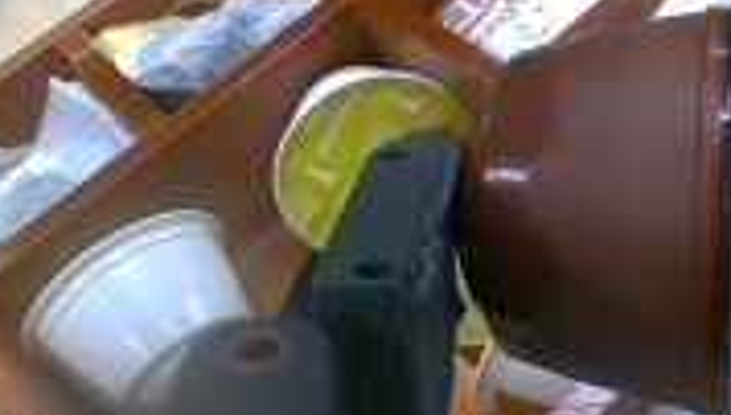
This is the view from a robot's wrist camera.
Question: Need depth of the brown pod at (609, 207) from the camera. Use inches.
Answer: Somewhere near 3.4 in.

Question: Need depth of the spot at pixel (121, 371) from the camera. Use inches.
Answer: Somewhere near 8.4 in.

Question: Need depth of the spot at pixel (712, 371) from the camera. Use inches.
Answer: Somewhere near 3.3 in.

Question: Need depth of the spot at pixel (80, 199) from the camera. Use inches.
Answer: Somewhere near 9.1 in.

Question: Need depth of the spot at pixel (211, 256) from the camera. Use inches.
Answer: Somewhere near 9.0 in.

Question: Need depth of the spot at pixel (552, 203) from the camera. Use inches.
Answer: Somewhere near 3.5 in.

